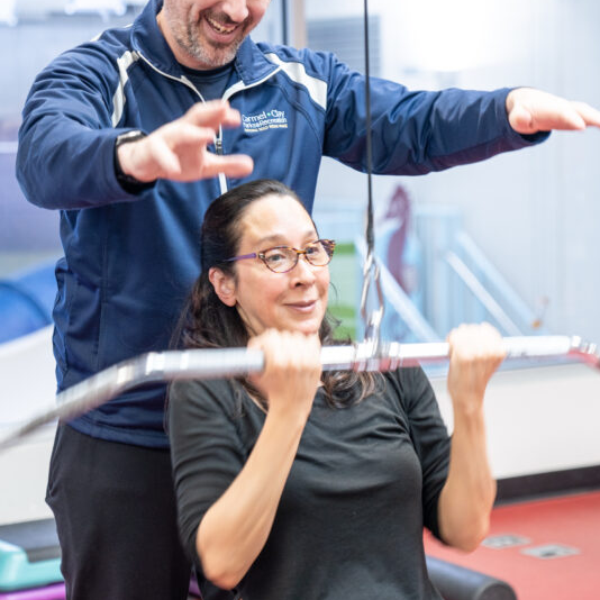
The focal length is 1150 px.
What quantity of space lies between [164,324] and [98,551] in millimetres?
405

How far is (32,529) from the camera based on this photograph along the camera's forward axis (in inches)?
152

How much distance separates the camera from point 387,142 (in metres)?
2.12

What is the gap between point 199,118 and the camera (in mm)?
1404

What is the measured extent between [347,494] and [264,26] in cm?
335

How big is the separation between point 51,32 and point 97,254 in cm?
272

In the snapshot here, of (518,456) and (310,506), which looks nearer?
(310,506)

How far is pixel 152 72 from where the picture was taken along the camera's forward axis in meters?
2.00

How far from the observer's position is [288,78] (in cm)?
211

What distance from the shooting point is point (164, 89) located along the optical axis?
199cm

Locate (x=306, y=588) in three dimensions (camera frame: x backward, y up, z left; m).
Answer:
(-1.76, -0.44, -0.01)

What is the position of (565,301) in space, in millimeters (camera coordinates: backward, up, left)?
(-5475, -8, -1266)

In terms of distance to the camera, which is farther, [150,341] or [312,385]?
[150,341]

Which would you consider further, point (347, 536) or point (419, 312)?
point (419, 312)

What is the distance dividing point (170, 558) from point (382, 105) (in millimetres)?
902

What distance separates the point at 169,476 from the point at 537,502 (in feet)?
11.4

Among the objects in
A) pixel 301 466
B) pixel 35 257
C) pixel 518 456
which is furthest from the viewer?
pixel 518 456

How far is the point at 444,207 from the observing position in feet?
17.2

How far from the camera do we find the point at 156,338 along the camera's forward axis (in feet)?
6.49

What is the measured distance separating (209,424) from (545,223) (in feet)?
12.8

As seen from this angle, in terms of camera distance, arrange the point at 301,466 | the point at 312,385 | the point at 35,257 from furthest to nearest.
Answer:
the point at 35,257
the point at 301,466
the point at 312,385

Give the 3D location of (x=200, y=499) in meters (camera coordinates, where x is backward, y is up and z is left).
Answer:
(-1.69, -0.29, 0.15)

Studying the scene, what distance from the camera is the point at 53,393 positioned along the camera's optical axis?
4.35 meters
